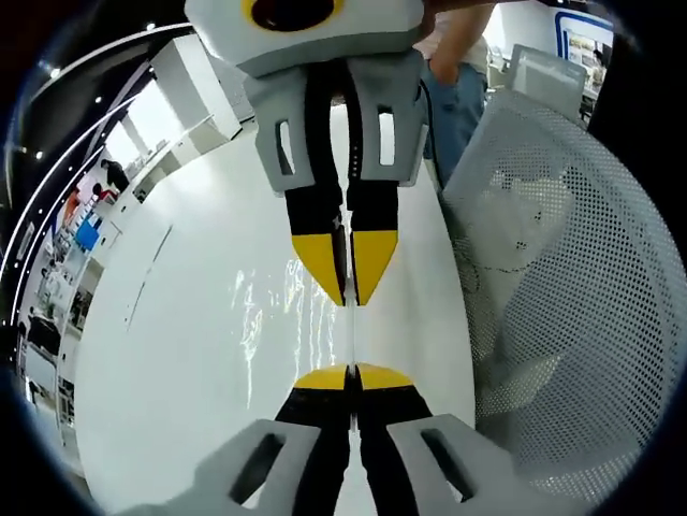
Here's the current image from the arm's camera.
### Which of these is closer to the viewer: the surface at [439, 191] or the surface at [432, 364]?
the surface at [432, 364]

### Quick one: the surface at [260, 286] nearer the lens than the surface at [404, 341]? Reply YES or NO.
NO

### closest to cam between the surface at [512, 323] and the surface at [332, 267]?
the surface at [332, 267]

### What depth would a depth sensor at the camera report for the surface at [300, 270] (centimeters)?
25.6 centimeters

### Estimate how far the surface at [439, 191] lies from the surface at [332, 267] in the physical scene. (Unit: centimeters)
23.1 centimeters

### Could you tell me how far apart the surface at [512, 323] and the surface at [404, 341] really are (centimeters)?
9.8 centimeters

